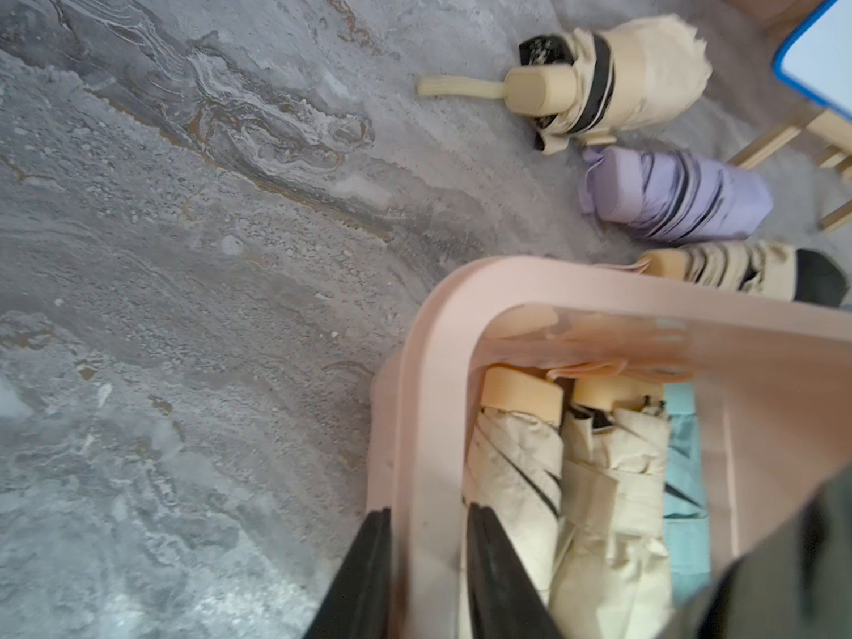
What is the Euclidean distance from the gripper fingertips to the lilac umbrella?
Answer: ~289 mm.
